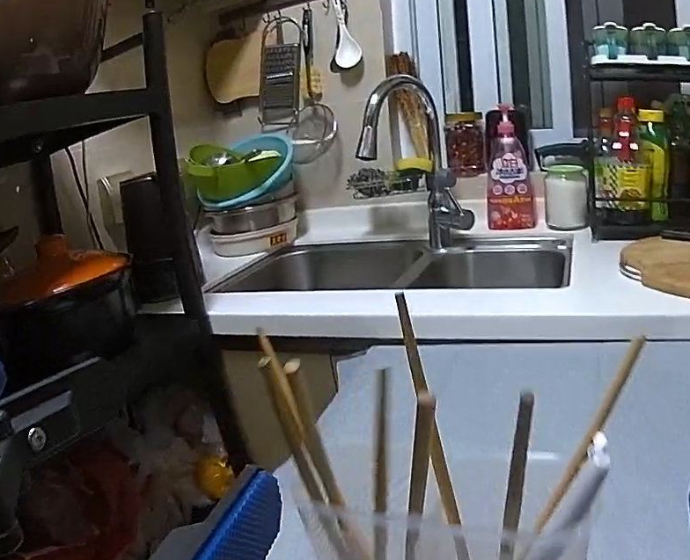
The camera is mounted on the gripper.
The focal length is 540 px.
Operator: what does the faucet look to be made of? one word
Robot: metal
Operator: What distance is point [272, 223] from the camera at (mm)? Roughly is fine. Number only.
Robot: 1296
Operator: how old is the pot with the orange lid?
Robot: can't tell from a photo
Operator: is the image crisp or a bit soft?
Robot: It's a bit soft, with fine detail like the small label text smeared.
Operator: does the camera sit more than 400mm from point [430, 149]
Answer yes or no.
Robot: Yes.
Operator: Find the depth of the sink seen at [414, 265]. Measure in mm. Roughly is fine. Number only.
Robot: 1075
